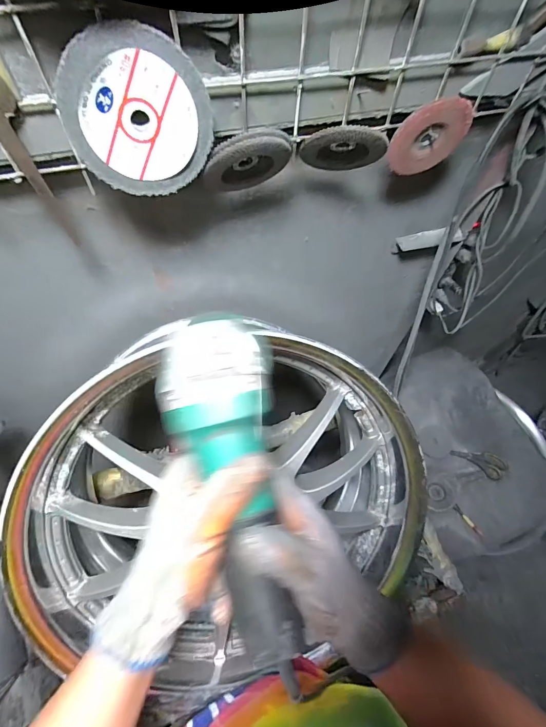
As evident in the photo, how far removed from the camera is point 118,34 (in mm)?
254

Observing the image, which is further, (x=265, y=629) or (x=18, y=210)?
(x=18, y=210)

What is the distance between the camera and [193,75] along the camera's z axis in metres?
0.28

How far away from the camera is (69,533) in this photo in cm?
42.0

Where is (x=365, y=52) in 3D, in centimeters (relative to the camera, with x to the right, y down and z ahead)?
(8.6, -29.1, 32.8)

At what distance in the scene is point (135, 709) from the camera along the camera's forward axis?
0.787 feet

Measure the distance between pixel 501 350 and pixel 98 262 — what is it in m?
1.36

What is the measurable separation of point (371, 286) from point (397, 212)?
161 mm

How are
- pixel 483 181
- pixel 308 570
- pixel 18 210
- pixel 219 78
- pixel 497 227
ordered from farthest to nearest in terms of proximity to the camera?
1. pixel 497 227
2. pixel 483 181
3. pixel 18 210
4. pixel 219 78
5. pixel 308 570

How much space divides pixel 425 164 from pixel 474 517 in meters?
0.79

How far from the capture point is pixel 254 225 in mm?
507

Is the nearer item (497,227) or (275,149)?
(275,149)

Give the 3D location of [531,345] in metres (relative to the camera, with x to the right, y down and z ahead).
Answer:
(1.077, -0.076, 1.463)

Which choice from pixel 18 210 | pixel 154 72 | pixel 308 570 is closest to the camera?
pixel 308 570

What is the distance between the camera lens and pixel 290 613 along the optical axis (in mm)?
241

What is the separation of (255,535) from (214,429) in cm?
7.8

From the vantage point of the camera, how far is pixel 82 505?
1.319ft

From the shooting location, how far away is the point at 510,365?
1.54 m

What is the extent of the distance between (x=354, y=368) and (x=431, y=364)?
2.568ft

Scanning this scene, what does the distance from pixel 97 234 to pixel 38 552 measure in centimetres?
38.3

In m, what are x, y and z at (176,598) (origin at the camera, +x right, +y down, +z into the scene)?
(-0.064, 0.154, 0.231)

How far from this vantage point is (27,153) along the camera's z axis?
309 millimetres
